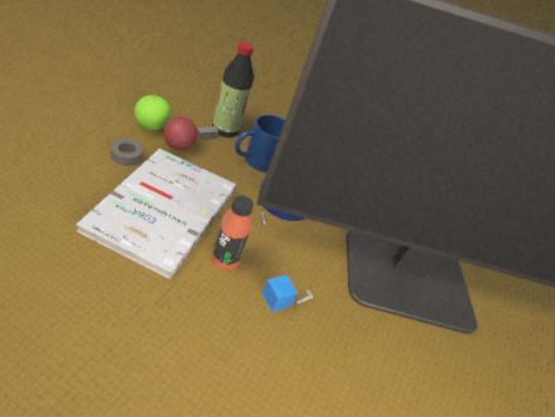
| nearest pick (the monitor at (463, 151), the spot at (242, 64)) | monitor at (463, 151) |
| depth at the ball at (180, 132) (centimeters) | 82.9 |
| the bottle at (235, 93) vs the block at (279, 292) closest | block |
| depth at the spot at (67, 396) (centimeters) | 50.9 |
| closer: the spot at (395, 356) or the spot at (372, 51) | spot at (372, 51) |
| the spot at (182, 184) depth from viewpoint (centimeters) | 78.7 |
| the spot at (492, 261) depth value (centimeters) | 74.9 |
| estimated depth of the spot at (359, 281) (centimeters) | 75.2 |
